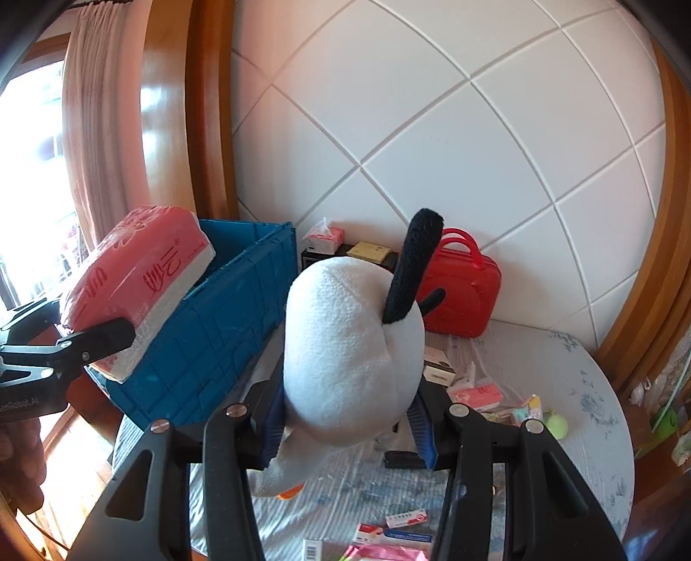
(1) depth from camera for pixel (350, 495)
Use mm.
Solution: Depth: 386mm.
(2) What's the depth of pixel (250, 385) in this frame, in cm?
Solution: Around 58.5cm.
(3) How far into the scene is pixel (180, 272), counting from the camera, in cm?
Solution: Estimated at 14.4cm.
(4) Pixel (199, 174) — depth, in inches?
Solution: Roughly 29.8in.
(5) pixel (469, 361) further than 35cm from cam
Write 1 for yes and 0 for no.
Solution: 1
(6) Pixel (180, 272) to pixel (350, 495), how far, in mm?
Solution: approx 474mm
